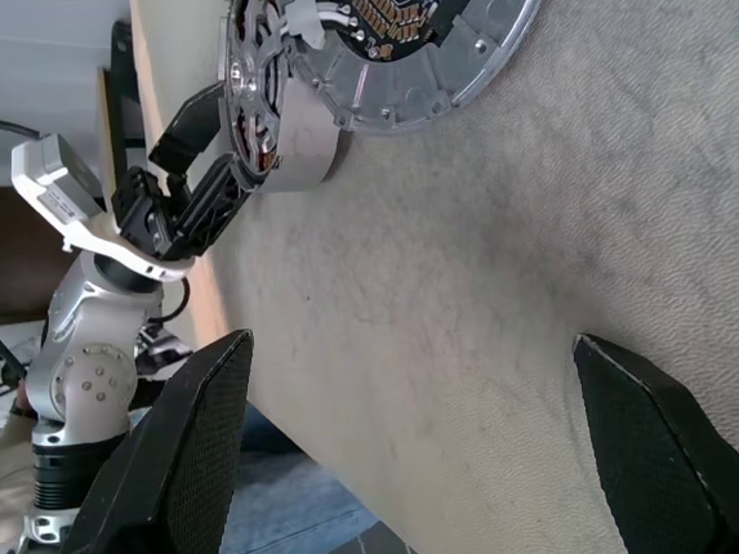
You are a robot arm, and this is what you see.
1. how far between point 488,275 and the spoked rotor located at 254,76
122 mm
2. how far between point 218,282 and point 676,26
369 mm
3. how far between point 151,487 and point 711,302
93 mm
4. how far between point 574,321 and point 294,412
198 mm
5. Is point 488,275 more in the foreground than the spoked rotor located at 254,76? (Y/N)
Y
